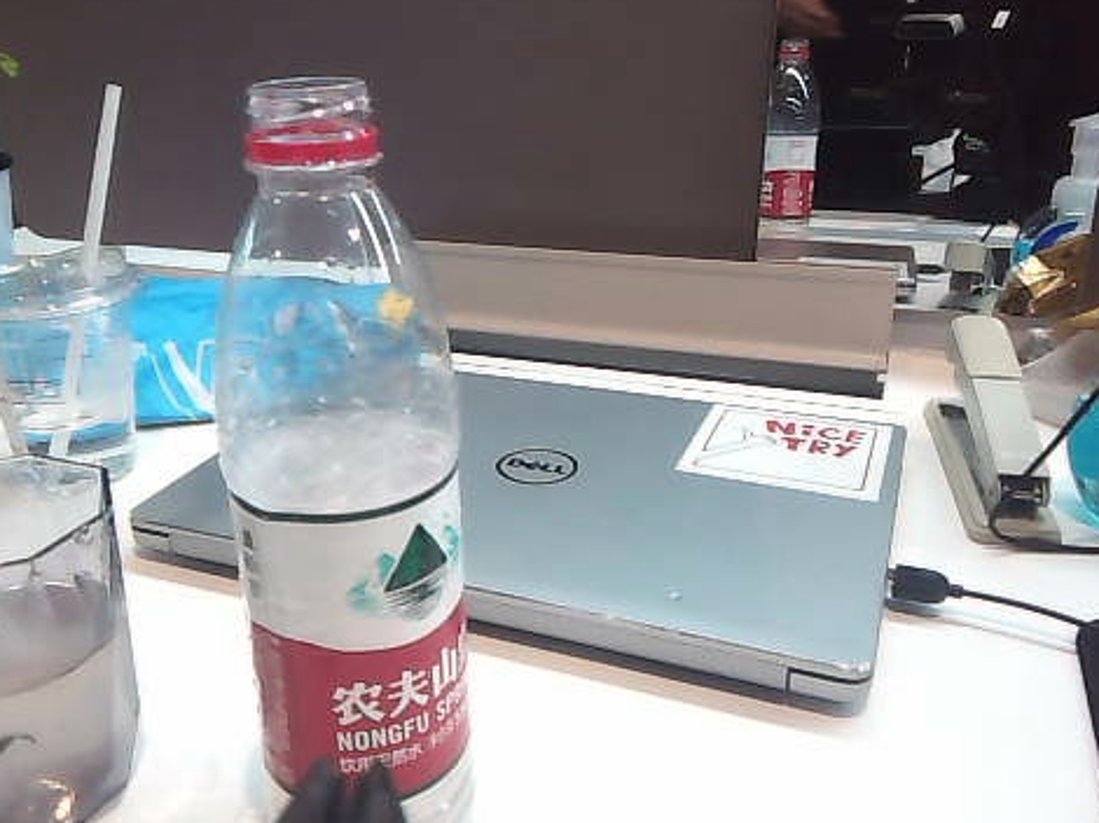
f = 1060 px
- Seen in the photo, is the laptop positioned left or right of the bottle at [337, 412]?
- Right
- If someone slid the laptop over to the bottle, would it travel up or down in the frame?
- Up
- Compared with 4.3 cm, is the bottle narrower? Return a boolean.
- False
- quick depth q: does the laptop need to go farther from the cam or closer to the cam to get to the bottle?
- Closer
